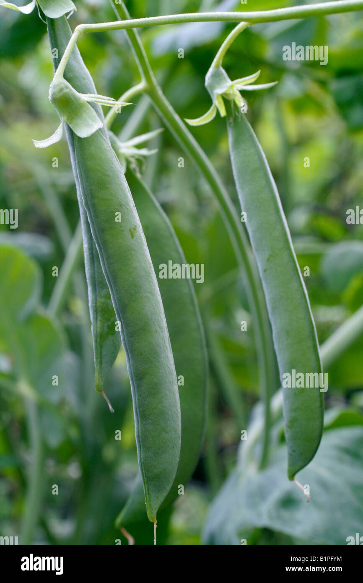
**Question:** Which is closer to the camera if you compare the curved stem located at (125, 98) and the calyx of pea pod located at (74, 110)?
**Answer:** calyx of pea pod

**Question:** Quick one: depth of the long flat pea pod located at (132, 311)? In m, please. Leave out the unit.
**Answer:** 0.140

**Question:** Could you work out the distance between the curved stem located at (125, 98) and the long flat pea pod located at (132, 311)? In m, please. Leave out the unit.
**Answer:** 0.055

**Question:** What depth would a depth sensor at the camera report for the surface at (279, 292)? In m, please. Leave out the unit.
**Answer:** 0.161

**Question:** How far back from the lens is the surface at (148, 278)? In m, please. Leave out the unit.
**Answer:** 0.141

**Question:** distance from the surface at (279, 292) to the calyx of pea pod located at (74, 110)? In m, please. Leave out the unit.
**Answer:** 0.059

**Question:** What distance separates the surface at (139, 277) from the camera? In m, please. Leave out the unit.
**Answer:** 0.140

